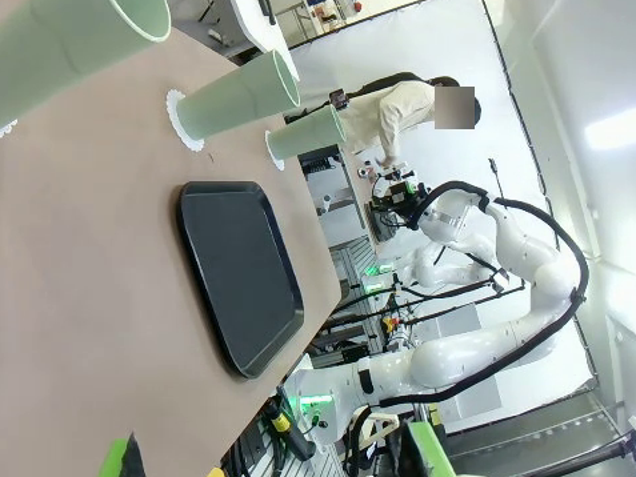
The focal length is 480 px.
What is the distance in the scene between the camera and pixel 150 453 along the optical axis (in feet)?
1.189

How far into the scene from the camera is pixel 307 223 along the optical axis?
122.5 cm

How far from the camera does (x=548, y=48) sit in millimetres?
4117

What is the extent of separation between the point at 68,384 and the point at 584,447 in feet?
16.029

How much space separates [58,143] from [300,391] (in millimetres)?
775

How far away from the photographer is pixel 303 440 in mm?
922

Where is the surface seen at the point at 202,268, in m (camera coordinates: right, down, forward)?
(-0.144, 0.037, 0.590)

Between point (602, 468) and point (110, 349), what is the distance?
4.436 meters

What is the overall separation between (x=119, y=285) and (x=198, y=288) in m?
0.160

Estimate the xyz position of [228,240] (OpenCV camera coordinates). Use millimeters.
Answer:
(-134, 2, 719)

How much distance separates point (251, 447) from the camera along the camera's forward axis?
0.816m

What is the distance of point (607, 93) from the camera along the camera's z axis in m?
3.405

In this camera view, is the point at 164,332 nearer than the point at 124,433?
No

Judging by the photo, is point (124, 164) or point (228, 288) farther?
point (228, 288)

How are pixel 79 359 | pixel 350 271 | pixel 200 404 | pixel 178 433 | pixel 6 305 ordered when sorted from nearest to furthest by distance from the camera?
pixel 6 305 < pixel 79 359 < pixel 178 433 < pixel 200 404 < pixel 350 271

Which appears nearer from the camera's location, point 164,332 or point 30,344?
point 30,344

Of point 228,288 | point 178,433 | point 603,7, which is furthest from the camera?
point 603,7

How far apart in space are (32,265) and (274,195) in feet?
2.401

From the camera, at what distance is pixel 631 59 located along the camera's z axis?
9.591 ft

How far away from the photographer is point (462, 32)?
11.012 feet

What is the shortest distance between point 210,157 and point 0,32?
1.723 feet

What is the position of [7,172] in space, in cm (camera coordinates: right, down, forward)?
(-23.2, -5.4, 31.1)

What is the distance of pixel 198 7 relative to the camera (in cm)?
294.2
